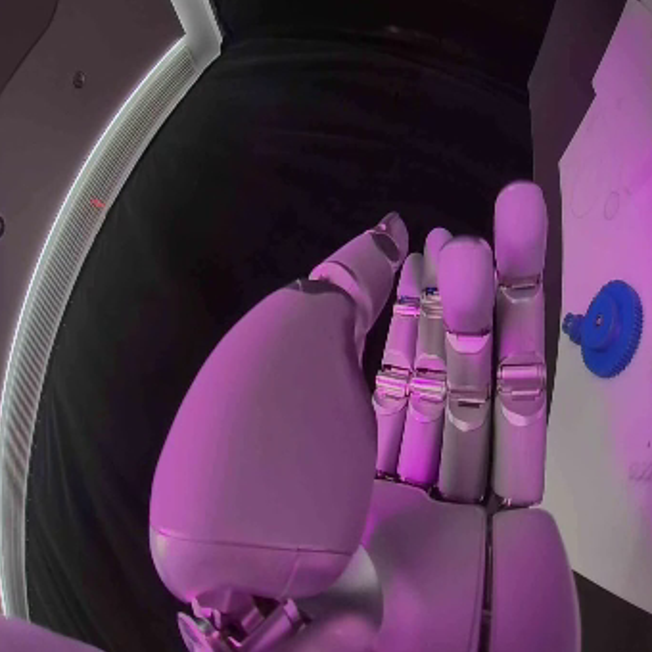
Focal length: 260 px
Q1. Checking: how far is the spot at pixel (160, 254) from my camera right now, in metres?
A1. Around 0.807 metres

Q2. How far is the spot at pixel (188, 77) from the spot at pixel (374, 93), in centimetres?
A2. Around 120.2 centimetres

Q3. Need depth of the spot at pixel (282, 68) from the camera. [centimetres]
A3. Around 86.6 centimetres

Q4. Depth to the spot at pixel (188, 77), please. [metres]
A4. Around 1.149 metres

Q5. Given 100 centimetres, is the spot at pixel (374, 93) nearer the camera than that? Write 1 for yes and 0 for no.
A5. 1

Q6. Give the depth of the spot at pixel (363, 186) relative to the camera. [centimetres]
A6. Around 62.3 centimetres

